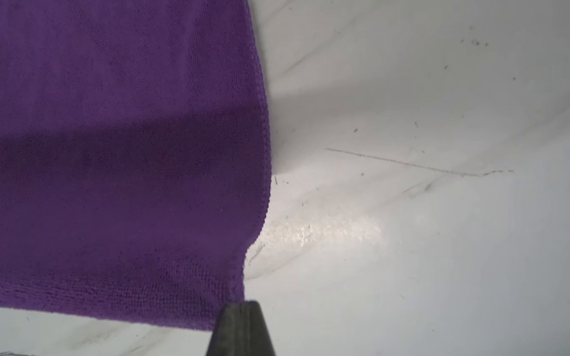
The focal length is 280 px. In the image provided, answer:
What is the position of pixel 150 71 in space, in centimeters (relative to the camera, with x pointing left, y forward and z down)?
(9.6, 18.5, -7.0)

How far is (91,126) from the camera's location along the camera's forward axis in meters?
0.200

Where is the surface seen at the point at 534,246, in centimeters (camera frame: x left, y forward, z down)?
(-13.7, 18.4, 3.4)

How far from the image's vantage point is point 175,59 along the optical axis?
18.1 cm

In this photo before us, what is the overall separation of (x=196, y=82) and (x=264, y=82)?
47 millimetres

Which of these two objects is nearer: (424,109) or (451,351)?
(424,109)

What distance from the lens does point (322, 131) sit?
0.606ft

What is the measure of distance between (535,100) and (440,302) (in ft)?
0.395

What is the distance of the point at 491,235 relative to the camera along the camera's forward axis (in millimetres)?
186

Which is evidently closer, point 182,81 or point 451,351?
point 182,81

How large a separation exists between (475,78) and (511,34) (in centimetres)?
2.4

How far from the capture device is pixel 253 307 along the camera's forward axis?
0.300 feet

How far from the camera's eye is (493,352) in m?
0.203

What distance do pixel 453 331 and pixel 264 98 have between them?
0.601 feet

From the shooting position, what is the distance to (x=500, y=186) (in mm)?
179

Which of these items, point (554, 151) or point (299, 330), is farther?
point (299, 330)

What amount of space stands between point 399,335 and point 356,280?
0.142 ft

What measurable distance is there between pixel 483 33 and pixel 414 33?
33 millimetres

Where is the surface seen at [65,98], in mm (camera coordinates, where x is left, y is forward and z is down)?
(174, 199, -59)

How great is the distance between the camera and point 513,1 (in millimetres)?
157

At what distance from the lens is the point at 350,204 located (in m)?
0.194
